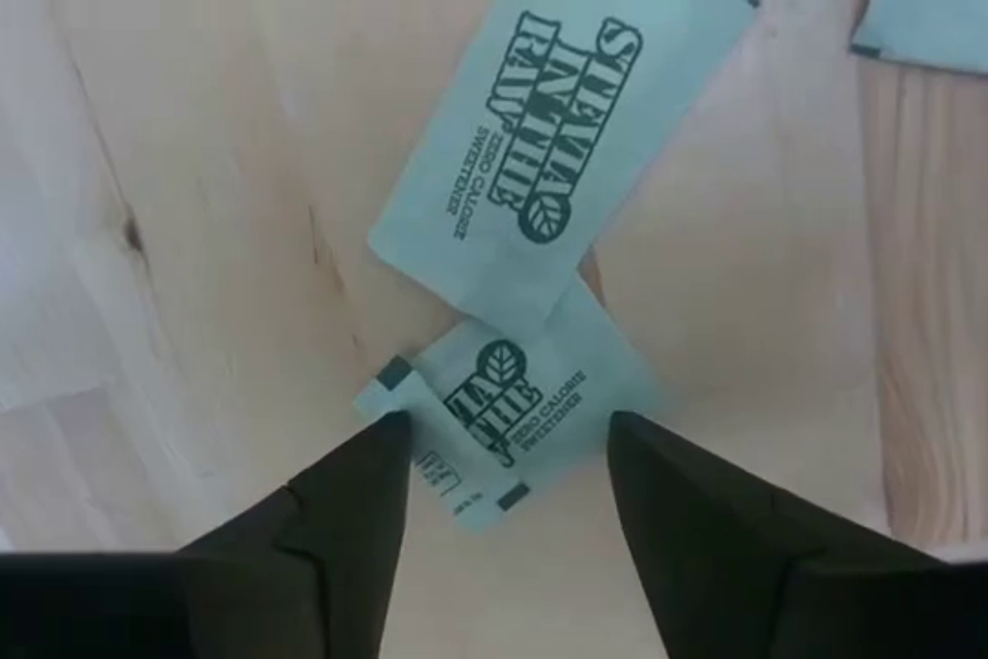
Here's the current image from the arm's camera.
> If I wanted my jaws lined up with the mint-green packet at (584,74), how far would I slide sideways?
0.009 m to the right
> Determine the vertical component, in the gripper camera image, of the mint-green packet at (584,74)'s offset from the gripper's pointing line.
0.061 m up
